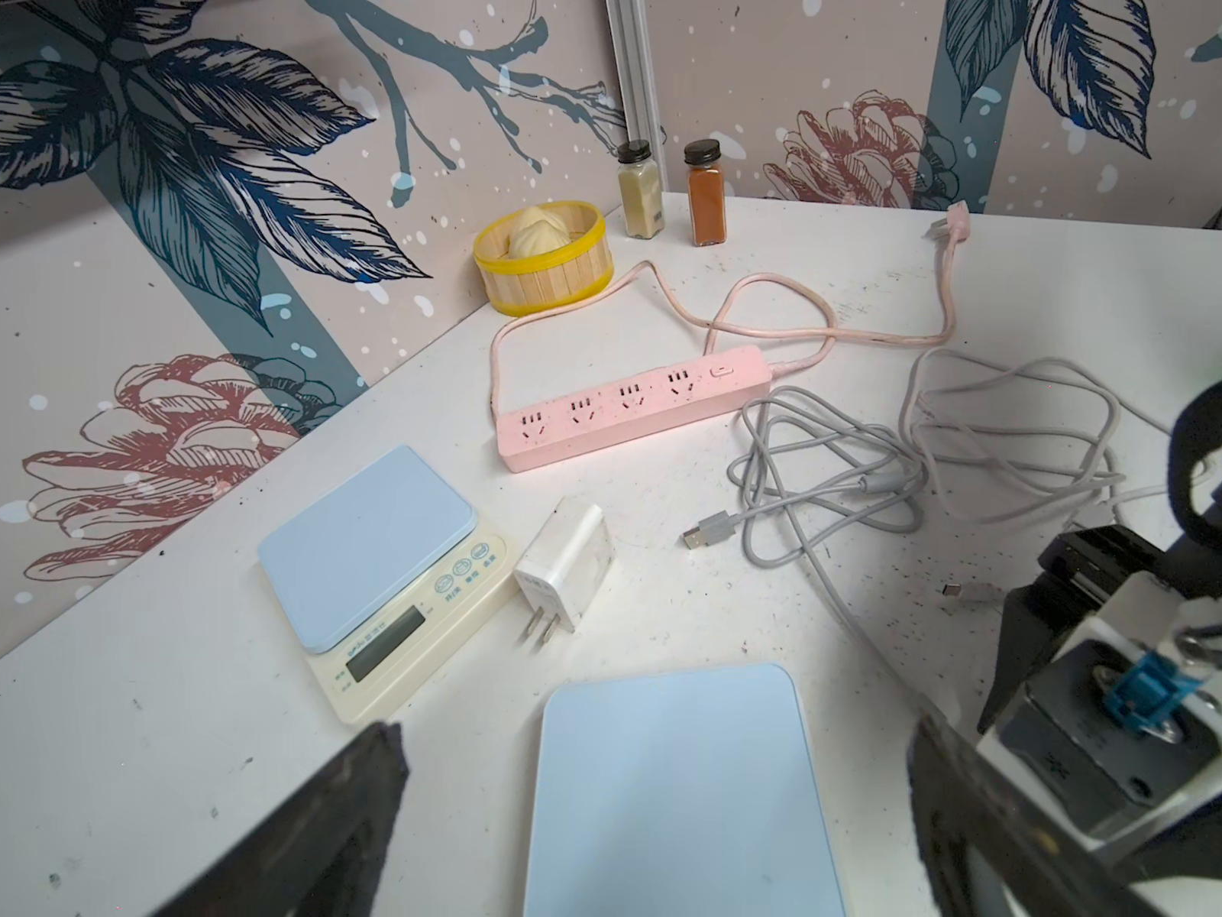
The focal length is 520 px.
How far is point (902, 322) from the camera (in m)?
0.483
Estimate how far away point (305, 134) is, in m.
0.517
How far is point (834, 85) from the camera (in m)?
0.676
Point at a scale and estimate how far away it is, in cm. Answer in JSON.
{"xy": [386, 568], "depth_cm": 34.3}
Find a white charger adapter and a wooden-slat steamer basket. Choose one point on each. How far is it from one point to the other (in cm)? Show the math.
White charger adapter: at (564, 565), depth ~ 29.5 cm
Wooden-slat steamer basket: at (528, 284), depth ~ 58.9 cm
Offset in the image plane ~ 25.3 cm
Depth offset = 58.9 - 29.5 = 29.4 cm
Total distance = sqrt(offset in the image plane**2 + depth offset**2) = sqrt(25.3**2 + 29.4**2) = 38.8 cm
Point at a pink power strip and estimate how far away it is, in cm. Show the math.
Position in the image: (681, 393)
Edge pixels: (498, 446), (769, 368)
Span in pixels = sqrt((769 - 498)**2 + (446 - 368)**2) = 282 px
True span ~ 22.9 cm
Depth = focal length * true span / span in pixels = 520 * 22.9 / 282 = 42.2 cm
